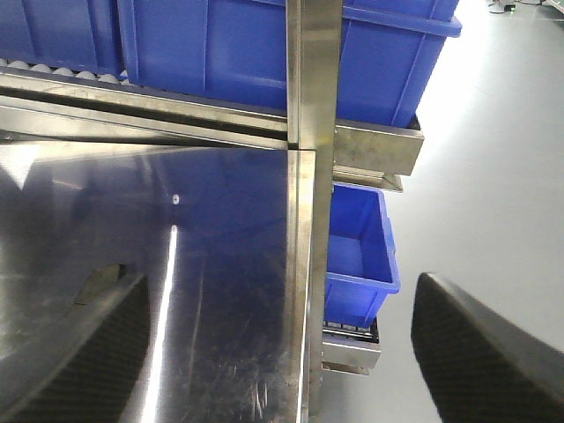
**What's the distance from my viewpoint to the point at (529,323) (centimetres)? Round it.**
128 centimetres.

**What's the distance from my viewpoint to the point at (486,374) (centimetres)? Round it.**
8 centimetres.

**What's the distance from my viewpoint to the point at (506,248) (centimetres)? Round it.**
151 centimetres.

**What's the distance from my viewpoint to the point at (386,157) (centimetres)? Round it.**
66 centimetres.

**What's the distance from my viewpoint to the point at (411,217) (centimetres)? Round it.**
165 centimetres.

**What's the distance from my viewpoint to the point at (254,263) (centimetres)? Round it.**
44 centimetres.

